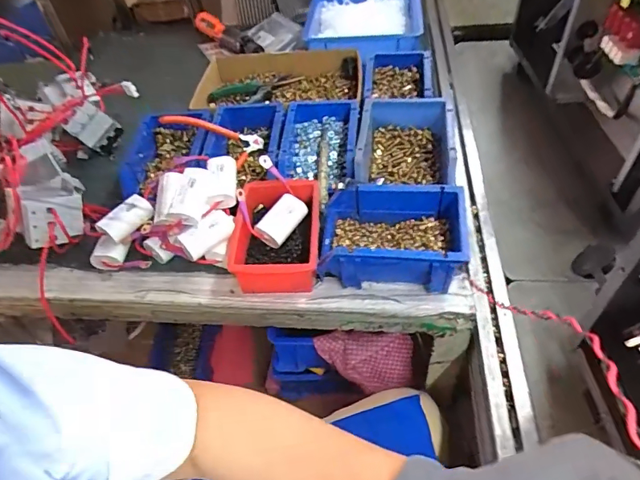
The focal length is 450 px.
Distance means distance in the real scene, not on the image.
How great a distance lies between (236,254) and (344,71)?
1.343 feet

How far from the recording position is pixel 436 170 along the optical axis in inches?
23.67

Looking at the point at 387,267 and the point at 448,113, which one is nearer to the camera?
the point at 387,267

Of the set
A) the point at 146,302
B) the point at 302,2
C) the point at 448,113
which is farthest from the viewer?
the point at 302,2

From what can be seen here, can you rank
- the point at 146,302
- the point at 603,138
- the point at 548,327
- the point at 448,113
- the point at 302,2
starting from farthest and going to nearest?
1. the point at 302,2
2. the point at 603,138
3. the point at 448,113
4. the point at 146,302
5. the point at 548,327

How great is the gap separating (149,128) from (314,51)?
0.993ft

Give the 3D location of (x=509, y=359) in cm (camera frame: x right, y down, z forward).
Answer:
(20.2, 12.7, 48.4)

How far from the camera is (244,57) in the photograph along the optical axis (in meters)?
0.79

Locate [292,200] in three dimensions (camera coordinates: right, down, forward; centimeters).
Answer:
(-3.4, -4.7, 55.2)

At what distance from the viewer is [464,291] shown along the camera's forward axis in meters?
0.50

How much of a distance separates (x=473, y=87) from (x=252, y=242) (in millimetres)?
558

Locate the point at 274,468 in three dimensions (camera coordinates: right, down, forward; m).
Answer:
(-0.031, 0.154, 0.306)

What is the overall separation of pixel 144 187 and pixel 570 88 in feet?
2.15

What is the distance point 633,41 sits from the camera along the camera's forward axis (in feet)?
1.71

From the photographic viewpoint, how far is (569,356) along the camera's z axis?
17.16 inches

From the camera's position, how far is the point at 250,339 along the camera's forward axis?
89.1 centimetres

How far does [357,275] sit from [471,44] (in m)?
0.66

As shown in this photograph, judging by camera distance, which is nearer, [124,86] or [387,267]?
[387,267]

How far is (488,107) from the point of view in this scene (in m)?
0.83

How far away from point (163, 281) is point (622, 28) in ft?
2.02

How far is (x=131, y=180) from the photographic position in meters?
0.63

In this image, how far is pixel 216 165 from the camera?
22.41 inches

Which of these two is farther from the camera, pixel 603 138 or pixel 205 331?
pixel 205 331
